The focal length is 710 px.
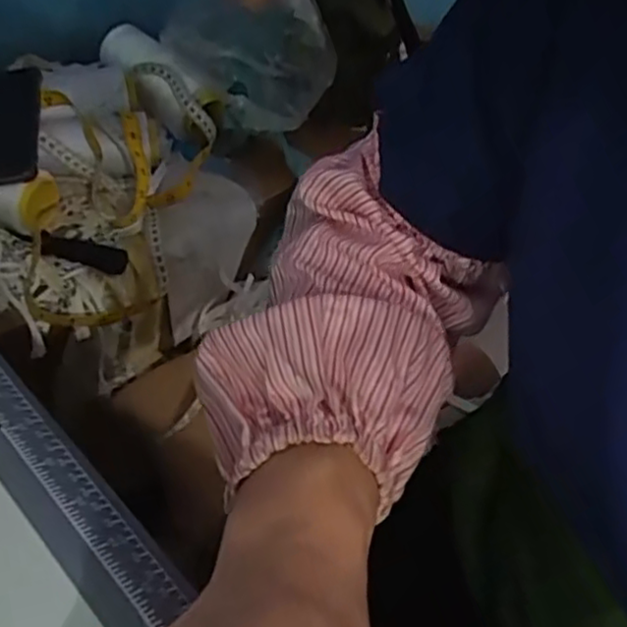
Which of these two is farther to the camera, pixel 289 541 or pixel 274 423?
pixel 274 423

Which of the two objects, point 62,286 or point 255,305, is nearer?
point 62,286

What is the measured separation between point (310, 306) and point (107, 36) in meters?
0.642

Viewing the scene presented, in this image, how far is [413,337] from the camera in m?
0.320

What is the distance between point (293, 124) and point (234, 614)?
24.03 inches

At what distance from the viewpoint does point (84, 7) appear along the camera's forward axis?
0.722 metres

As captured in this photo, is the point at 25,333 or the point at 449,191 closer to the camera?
the point at 449,191

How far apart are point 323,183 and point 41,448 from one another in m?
0.184

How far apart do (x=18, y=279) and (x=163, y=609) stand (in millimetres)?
415

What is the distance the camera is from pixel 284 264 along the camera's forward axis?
1.187 feet

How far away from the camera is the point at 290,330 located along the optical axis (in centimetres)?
30.7

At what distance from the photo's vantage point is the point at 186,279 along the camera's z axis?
0.713m

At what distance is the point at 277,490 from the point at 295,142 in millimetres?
563

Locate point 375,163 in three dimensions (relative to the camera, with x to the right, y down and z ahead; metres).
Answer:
(0.031, -0.074, 0.350)

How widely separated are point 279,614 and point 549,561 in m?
0.203

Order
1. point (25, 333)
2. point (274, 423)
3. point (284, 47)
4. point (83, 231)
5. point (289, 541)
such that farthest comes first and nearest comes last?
point (284, 47) → point (83, 231) → point (25, 333) → point (274, 423) → point (289, 541)

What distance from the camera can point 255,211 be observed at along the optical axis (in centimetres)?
73.6

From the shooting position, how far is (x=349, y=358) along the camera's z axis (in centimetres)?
30.5

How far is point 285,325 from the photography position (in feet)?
1.009

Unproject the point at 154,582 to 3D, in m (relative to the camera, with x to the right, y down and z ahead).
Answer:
(-0.066, 0.111, 0.295)

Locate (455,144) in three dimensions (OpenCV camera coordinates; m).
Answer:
(0.059, -0.070, 0.295)

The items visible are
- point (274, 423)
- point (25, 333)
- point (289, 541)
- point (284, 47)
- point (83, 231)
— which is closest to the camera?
point (289, 541)

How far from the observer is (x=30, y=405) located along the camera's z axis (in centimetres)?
35.5
